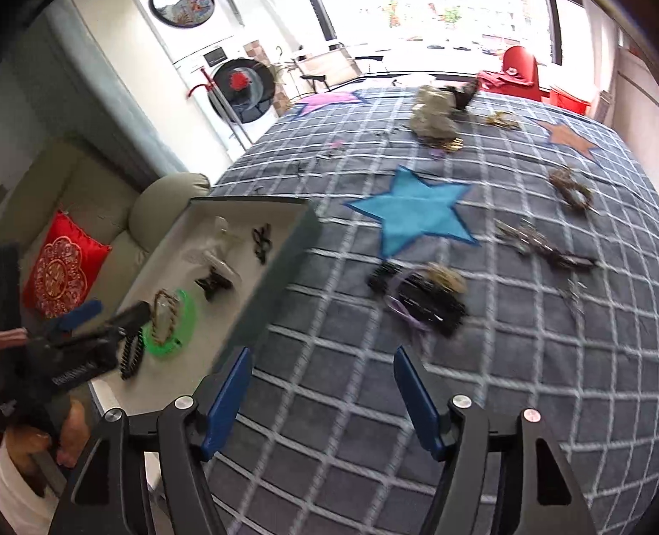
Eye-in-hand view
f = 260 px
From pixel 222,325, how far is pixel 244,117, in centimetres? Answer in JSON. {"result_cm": 178.1}
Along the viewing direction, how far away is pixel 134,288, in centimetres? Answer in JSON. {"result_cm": 27.2}
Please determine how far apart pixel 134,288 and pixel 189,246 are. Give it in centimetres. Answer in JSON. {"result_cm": 9.7}
